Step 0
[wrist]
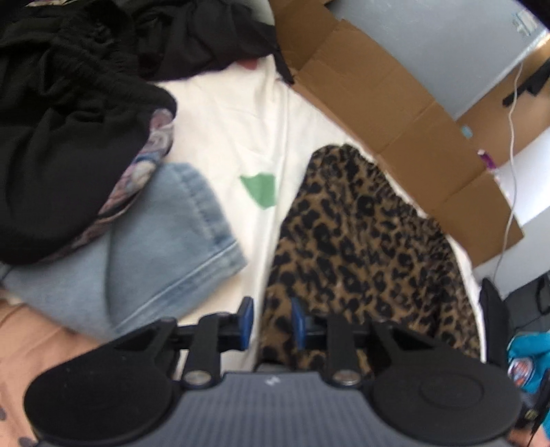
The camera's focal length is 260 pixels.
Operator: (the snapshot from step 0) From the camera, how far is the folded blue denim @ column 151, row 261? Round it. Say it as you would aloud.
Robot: Fifteen centimetres
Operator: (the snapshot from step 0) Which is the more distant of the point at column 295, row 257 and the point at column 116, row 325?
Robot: The point at column 295, row 257
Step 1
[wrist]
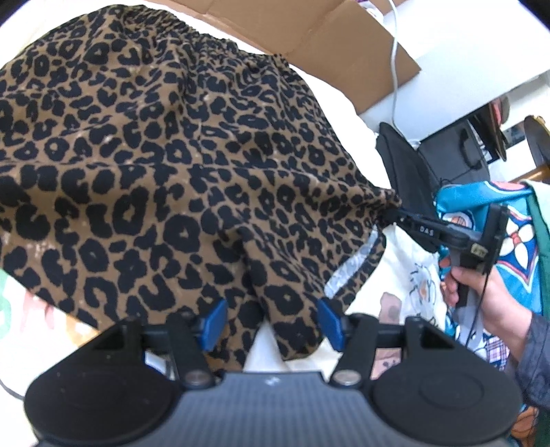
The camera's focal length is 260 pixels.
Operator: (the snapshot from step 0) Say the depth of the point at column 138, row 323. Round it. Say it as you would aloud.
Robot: Fourteen centimetres
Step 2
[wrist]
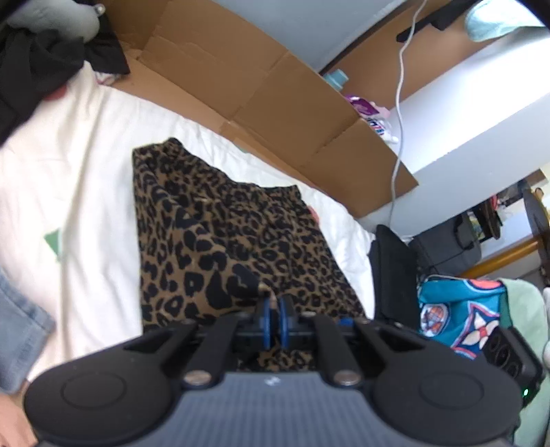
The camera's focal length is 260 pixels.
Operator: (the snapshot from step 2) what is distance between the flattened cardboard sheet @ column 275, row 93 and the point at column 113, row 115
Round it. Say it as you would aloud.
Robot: Thirty-two centimetres
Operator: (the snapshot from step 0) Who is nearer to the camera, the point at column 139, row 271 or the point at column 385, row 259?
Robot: The point at column 139, row 271
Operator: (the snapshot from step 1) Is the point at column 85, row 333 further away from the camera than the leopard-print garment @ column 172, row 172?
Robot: No
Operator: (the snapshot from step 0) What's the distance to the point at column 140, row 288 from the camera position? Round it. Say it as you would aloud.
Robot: Fourteen centimetres
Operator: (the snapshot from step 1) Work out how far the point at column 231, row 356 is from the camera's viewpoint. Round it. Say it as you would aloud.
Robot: Sixteen centimetres
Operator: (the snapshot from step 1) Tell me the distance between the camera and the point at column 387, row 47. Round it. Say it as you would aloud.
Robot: Thirty-seven centimetres
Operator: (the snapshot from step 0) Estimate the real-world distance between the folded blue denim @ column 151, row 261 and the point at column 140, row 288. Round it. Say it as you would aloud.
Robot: Two centimetres
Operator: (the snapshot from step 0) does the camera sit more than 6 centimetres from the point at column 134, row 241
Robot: Yes
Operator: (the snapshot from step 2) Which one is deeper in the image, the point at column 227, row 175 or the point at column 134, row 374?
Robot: The point at column 227, row 175
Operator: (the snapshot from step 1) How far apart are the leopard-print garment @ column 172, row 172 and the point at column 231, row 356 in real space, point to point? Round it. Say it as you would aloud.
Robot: Thirteen centimetres
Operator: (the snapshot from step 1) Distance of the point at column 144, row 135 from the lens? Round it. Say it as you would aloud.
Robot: Sixteen centimetres
